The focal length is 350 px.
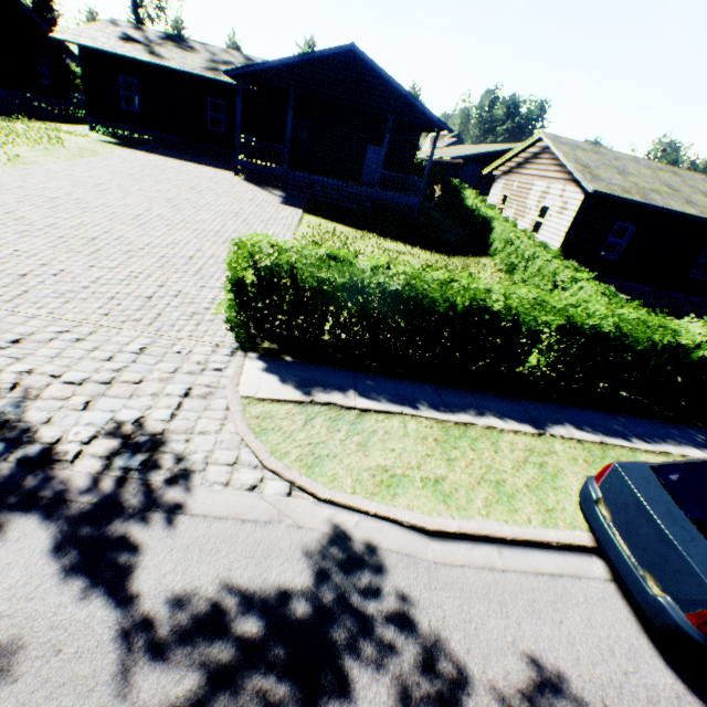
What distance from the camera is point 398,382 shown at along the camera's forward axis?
22.6 ft

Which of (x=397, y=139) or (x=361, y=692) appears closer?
(x=361, y=692)

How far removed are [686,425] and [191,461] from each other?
10053mm

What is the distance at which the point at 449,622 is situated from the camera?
3.49 meters

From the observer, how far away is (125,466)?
415 cm

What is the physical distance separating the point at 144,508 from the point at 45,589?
928 millimetres

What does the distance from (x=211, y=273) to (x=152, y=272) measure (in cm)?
134

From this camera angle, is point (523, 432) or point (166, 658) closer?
point (166, 658)

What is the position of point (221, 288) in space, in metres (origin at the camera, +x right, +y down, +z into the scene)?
(-3.25, -1.59, 8.71)

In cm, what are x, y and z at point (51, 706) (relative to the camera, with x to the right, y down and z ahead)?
(-210, 246, 246)

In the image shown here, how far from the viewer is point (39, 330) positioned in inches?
238

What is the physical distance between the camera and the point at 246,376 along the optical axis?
6.06 m

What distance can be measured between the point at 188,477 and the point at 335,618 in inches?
88.5

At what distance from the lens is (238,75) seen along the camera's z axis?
55.0ft

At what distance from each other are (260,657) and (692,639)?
12.6 ft

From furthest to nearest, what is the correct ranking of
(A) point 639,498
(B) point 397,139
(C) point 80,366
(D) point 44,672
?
(B) point 397,139
(C) point 80,366
(A) point 639,498
(D) point 44,672

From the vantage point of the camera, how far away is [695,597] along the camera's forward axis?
3.22m

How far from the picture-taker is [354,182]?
21.7 meters

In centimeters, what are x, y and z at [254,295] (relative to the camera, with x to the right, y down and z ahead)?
(-183, -107, 653)

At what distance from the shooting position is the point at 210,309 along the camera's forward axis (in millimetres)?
7840

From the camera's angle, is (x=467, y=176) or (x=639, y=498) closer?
(x=639, y=498)

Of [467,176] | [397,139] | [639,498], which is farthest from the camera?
[467,176]

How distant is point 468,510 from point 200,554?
319 cm
